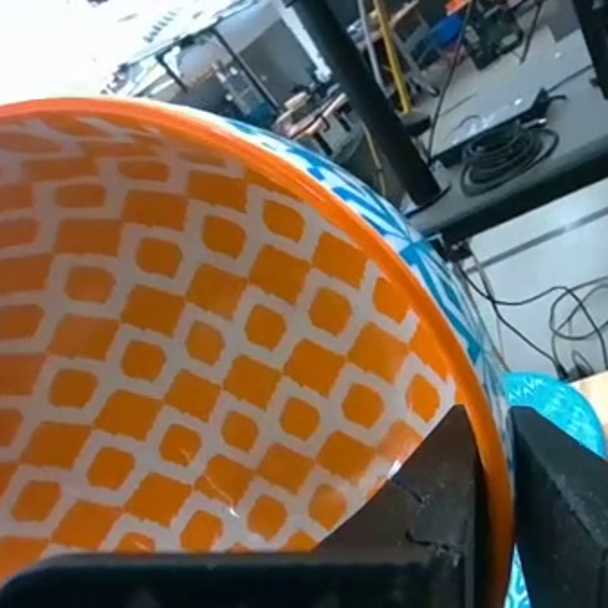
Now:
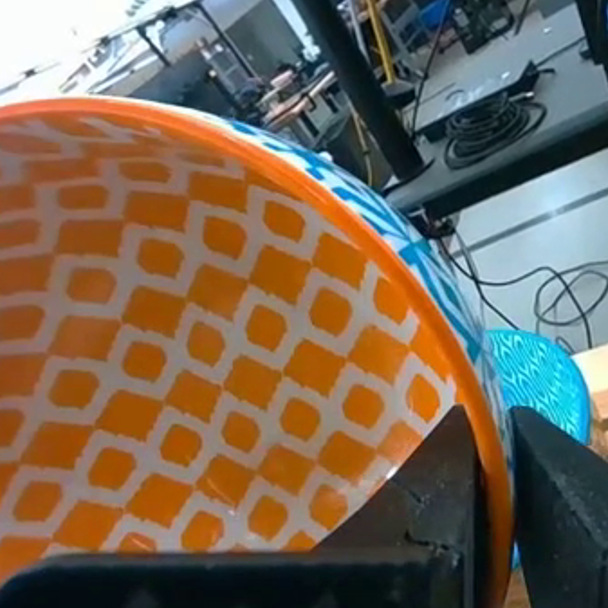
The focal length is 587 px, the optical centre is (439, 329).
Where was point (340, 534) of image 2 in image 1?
on the gripper
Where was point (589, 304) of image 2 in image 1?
[603, 319]
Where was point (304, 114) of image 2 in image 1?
[318, 134]
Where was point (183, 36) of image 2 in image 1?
[198, 60]
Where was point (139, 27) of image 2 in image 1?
[157, 54]
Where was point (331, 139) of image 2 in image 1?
[345, 159]
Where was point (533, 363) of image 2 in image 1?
[553, 404]
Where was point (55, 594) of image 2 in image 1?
on the gripper
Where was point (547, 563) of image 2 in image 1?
on the gripper
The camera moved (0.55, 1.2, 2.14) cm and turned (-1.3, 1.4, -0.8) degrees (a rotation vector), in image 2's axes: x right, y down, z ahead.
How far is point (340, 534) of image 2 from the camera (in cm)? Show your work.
Match in image 1: it moves with the camera, so can't triangulate
Estimated depth ≈ 6.3 cm
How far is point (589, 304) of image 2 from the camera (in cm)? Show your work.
Match in image 1: (603, 319)
Lens distortion: small
Corrected for the turn = (603, 319) rotated by (1.3, -1.4, 0.8) degrees = (588, 308)
Parallax in y = 308 − 304 = 4 px, too small to triangulate
Estimated depth ≈ 201.6 cm
